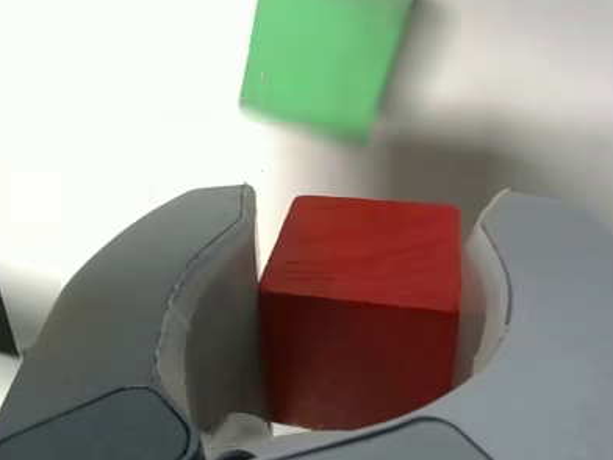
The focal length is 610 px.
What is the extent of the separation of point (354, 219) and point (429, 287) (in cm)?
2.7

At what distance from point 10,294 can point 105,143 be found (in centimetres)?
11.8

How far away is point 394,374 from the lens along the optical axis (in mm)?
121

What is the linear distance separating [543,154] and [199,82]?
0.404 feet

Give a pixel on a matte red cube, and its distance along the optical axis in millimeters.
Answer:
(360, 307), 115 millimeters

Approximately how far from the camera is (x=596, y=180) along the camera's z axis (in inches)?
8.52

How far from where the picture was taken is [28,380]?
0.075 metres

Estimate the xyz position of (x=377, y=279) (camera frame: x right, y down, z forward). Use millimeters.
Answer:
(13, 10, 119)

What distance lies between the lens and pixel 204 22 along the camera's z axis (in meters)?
0.211

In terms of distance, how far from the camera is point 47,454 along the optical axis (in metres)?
0.066

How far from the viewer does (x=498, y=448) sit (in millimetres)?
60

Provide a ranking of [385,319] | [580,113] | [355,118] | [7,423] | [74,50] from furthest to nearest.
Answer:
[74,50] > [580,113] > [355,118] > [385,319] > [7,423]

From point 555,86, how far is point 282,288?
13.2 cm

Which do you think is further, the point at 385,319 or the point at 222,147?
the point at 222,147

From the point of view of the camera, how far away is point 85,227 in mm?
272

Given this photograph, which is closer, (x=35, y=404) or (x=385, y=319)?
(x=35, y=404)

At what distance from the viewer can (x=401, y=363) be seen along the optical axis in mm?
119

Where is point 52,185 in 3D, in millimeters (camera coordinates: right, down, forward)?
(-112, -20, 262)
